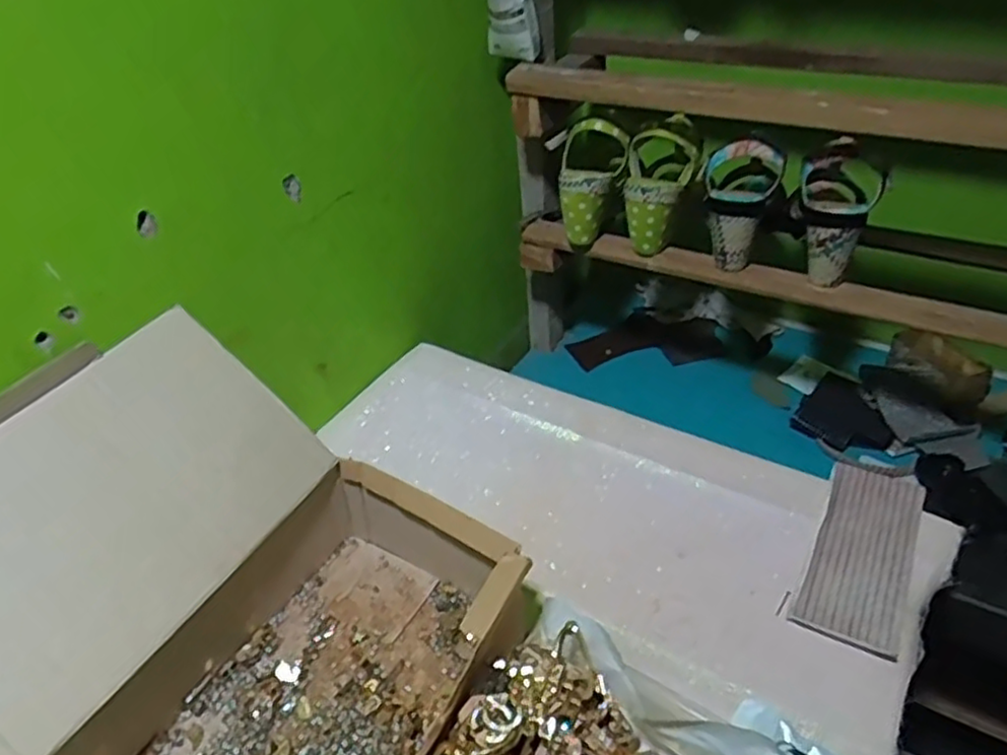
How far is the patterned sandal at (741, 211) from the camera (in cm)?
78.5
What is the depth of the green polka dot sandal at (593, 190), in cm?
85.1
